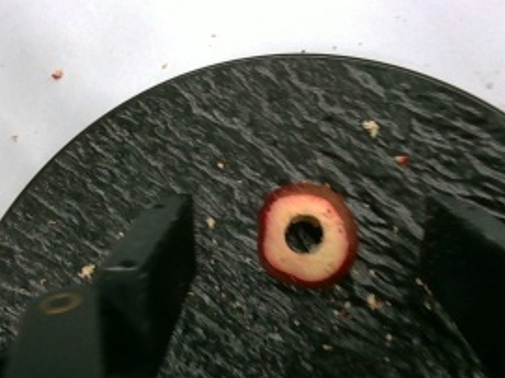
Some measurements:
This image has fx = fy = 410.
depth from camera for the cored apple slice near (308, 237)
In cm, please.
11.4 centimeters.

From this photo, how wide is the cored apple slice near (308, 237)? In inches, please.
1.1 inches.

